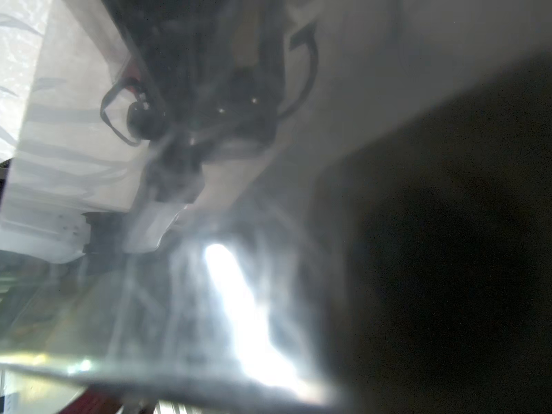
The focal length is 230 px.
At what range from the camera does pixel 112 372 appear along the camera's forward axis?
0.765ft

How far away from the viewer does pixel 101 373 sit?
0.789 ft

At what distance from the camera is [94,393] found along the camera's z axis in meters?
0.094

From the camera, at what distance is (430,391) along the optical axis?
7.4cm
